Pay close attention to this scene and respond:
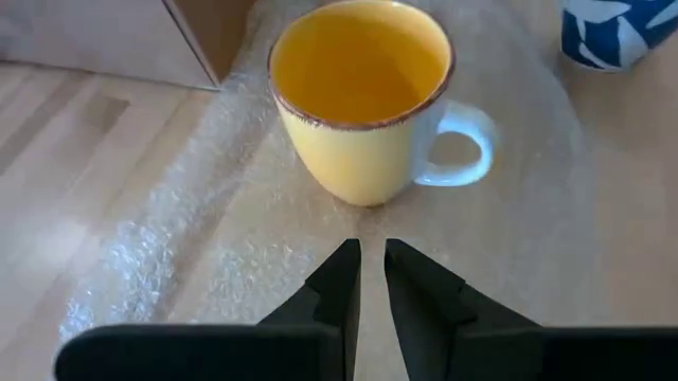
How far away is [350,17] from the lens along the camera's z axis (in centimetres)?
19.0

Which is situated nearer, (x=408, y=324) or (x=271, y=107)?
(x=408, y=324)

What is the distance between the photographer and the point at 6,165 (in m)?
0.287

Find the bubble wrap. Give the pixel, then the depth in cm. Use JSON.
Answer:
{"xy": [264, 269], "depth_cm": 22.2}

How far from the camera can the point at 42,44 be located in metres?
0.314

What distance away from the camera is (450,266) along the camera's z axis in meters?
0.211

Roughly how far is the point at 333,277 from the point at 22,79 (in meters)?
0.432

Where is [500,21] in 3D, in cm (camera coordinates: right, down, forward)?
(14.3, -15.6, 30.6)

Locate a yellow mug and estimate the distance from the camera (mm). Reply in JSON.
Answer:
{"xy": [360, 106], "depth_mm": 226}

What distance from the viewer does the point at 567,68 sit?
0.902 feet

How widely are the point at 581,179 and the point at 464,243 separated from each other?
95 mm

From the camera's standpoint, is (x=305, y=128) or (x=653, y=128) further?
(x=653, y=128)

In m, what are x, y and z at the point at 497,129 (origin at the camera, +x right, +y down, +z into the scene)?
(0.116, -0.048, 0.254)

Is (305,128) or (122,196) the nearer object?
(305,128)

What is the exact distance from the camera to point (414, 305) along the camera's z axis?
3.05 inches

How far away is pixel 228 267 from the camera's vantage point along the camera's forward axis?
0.736 ft

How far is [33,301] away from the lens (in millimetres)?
228

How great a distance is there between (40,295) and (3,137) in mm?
173

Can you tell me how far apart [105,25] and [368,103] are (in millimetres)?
218
